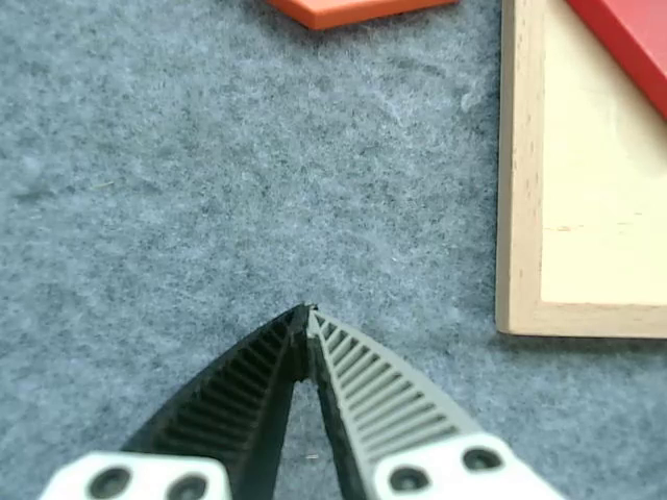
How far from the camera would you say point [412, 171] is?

Around 135 mm.

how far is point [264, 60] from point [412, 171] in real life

Around 52 mm.

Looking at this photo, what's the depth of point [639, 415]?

Around 138 mm.

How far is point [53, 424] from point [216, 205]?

Around 71 mm.

